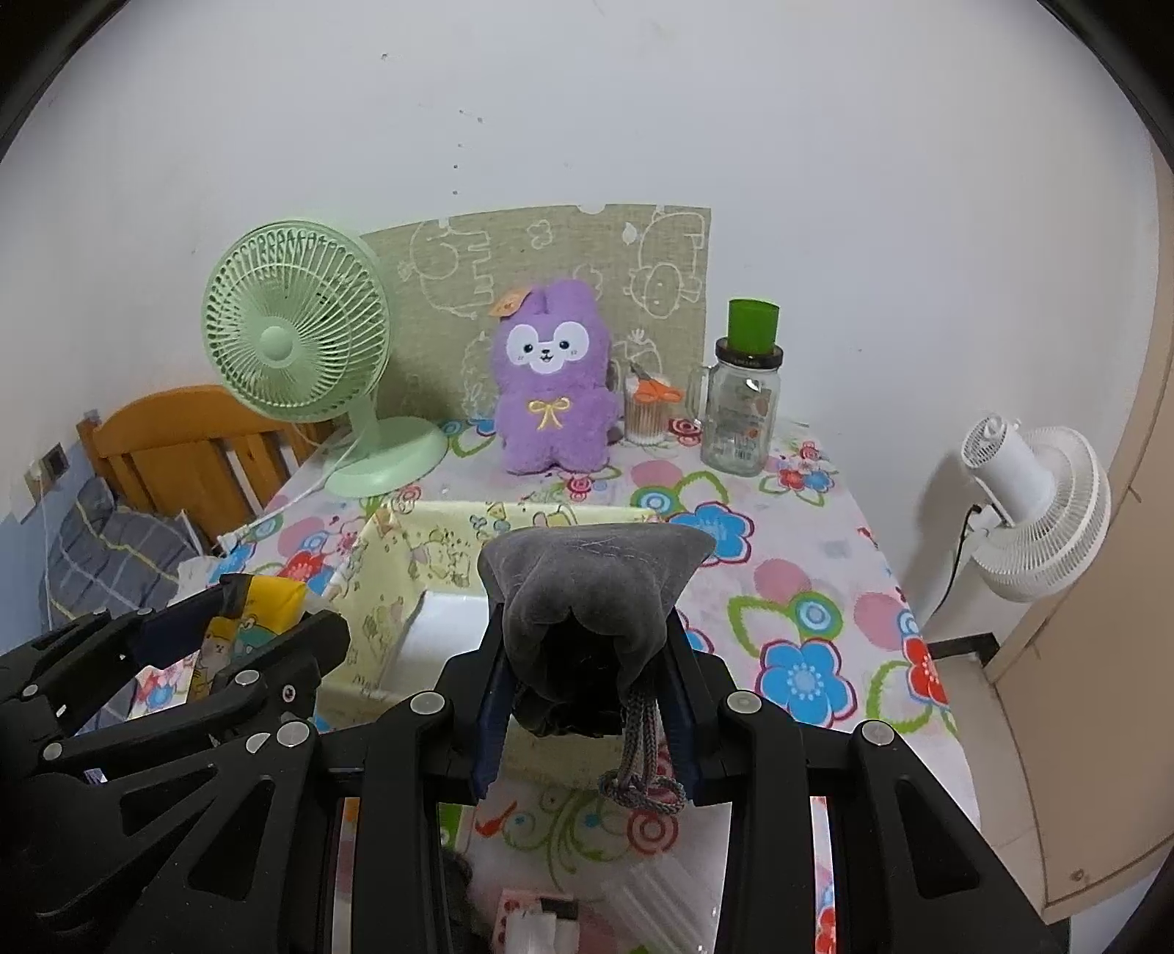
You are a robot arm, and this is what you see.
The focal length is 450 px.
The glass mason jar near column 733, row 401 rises 13.1 centimetres from the tabletop.
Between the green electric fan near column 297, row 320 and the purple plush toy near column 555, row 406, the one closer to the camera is the green electric fan.
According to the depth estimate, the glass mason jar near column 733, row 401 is 43.5 centimetres from the camera.
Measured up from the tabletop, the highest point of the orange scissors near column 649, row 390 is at 7.9 centimetres.
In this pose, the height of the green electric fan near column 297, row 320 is 30.2 centimetres.
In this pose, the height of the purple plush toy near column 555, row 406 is 17.2 centimetres.
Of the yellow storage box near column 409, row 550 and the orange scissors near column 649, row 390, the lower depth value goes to the yellow storage box.
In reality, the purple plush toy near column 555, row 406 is 12.0 centimetres wide.
